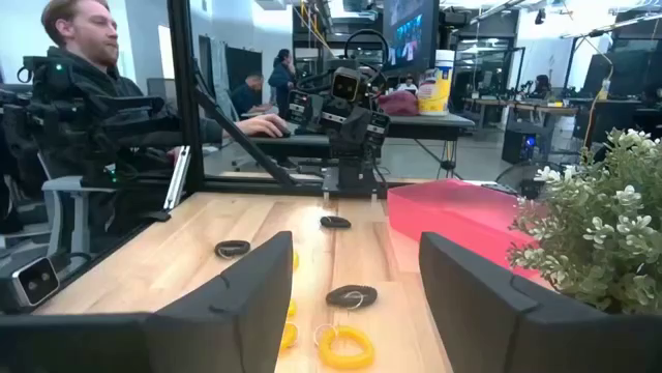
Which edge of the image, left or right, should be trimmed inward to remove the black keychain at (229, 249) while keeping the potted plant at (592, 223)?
Left.
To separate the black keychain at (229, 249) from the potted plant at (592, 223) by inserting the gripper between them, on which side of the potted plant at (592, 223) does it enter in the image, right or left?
Left.
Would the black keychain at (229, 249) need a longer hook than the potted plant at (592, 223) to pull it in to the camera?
Yes.
